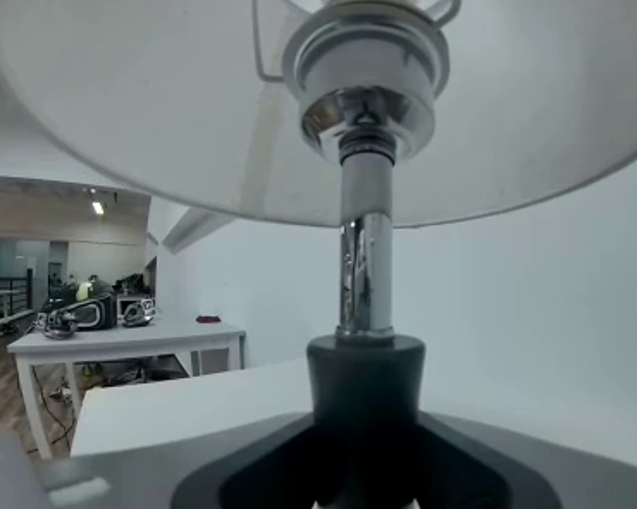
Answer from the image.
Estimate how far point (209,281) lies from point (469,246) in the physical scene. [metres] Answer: roughly 1.637 metres
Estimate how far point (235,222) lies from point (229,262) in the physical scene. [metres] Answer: roughly 0.213 metres
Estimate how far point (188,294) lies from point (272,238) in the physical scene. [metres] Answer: roughly 1.524 metres
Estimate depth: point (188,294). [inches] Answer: roughly 85.3 inches
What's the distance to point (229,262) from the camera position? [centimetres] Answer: roughly 140.8 centimetres
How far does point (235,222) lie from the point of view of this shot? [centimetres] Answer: roughly 141.8 centimetres
